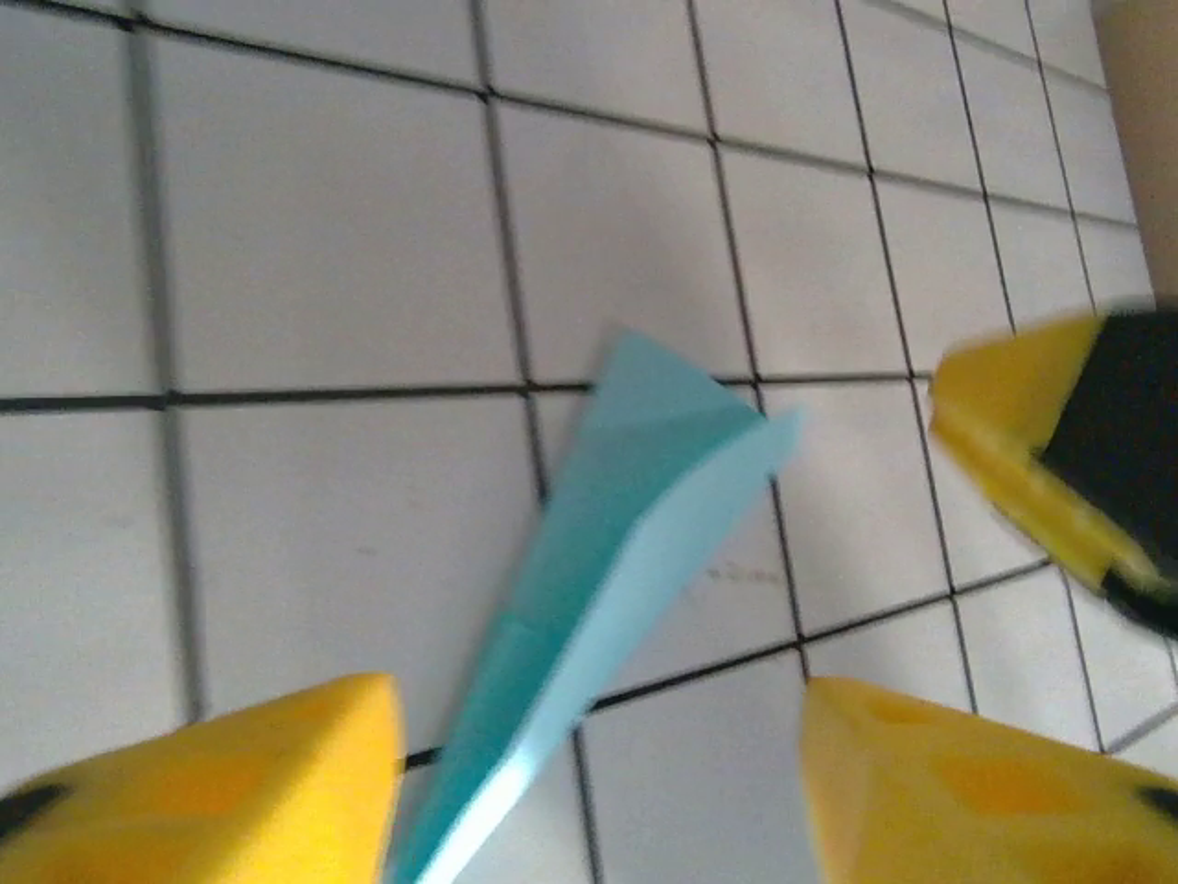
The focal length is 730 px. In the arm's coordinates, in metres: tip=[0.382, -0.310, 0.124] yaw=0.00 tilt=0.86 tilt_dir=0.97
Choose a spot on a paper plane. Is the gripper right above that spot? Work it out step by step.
Paper plane: at (617, 535)
Where the gripper would land: (349, 655)
Gap right in the image ≈ 0.083 m
Gap up in the image ≈ 0.035 m
Image right, in the arm's axes = (cos(yaw), sin(yaw)) = (cos(0.00), sin(0.00)) = (1.000, 0.000)
Image up, in the arm's axes = (-sin(yaw), cos(yaw)) = (0.000, 1.000)
Move = gap right * image right + gap up * image up = 0.083 * (1.000, 0.000) + 0.035 * (0.000, 1.000) = (0.083, 0.035) m
Goal = tip + move = (0.382, -0.310) + (0.083, 0.035) = (0.465, -0.275) m
Distance to move = sqrt(0.083^2 + 0.035^2) = 0.090 m
Lined up (within 0.02 m)? 0.090 >= 0.02, so no
